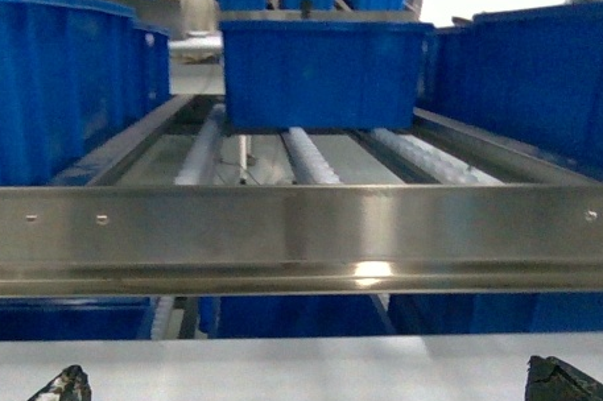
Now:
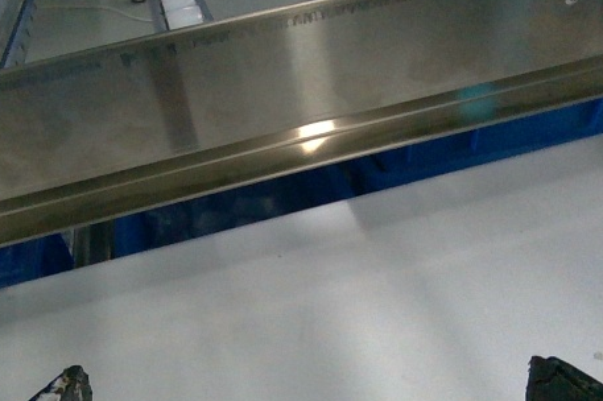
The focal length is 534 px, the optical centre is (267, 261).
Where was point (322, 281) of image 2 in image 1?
[396, 383]
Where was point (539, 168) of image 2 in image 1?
[572, 344]
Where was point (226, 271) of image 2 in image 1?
[324, 362]
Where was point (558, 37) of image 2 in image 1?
[583, 241]
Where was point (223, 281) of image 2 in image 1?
[322, 368]
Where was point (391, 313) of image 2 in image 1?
out of view
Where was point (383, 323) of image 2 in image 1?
out of view
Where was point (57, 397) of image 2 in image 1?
on the gripper
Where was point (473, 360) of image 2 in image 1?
out of view
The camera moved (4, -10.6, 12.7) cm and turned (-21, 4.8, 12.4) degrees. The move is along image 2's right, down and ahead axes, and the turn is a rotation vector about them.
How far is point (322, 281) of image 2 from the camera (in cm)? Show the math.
Same point in image 1: (396, 383)
Lens distortion: small
Corrected for the turn = (396, 383) rotated by (21, -4.8, -12.4) degrees = (350, 161)
Disparity in y = 161 − 281 = -120 px
Pixels from centre = 161 − 261 = -100 px
Depth = (focal length × move down − pixels from centre × move ahead) ÷ disparity = (534 × (-10.6) − (-100) × 12.7) ÷ (-120) = (-5660.4 − (-1270)) ÷ (-120) = -4390.4 ÷ (-120) = 36.6 cm
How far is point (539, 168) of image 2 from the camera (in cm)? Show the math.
Same point in image 1: (572, 344)
Lens distortion: small
Corrected for the turn = (572, 344) rotated by (21, -4.8, -12.4) degrees = (513, 85)
Disparity in y = 85 − 168 = -83 px
Pixels from centre = 85 − 261 = -176 px
Depth = (focal length × move down − pixels from centre × move ahead) ÷ disparity = (534 × (-10.6) − (-176) × 12.7) ÷ (-83) = (-5660.4 − (-2235.2)) ÷ (-83) = -3425.2 ÷ (-83) = 41.3 cm
